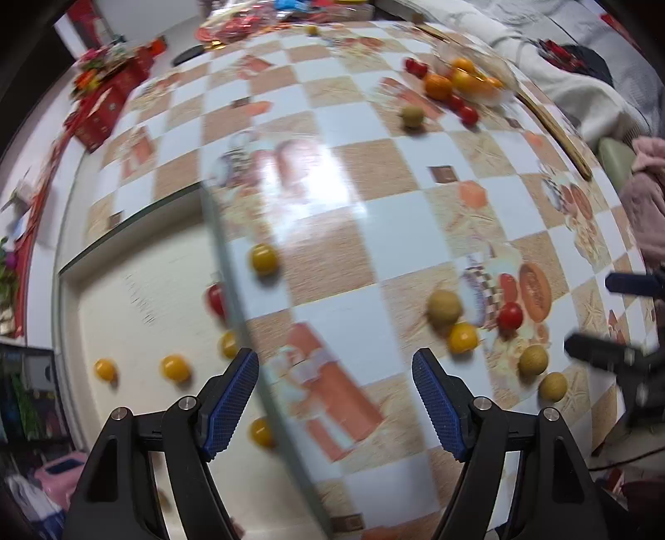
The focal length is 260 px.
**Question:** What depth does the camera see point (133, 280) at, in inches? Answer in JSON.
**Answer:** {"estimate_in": 7.2}

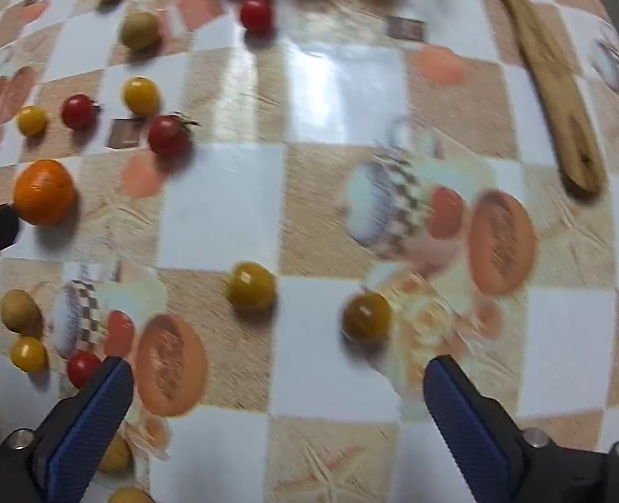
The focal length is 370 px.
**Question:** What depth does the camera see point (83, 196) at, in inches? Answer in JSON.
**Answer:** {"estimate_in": 7.4}

